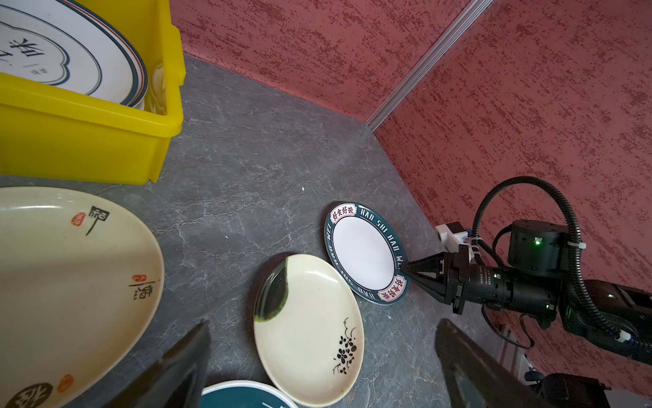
Ignoring left-right and up-down, how far ahead of the fingers along the gripper's pointing direction is the white plate at [309, 333]?
A: 1 cm
B: 3 cm
C: 12 cm
D: 6 cm
C
How far must you still advance to be level with the yellow bin at [69, 135]?
A: 24 cm
B: 17 cm
C: 12 cm
C
can u tell if the yellow bin at [69, 135] is left or right of gripper
A: right
B: left
B
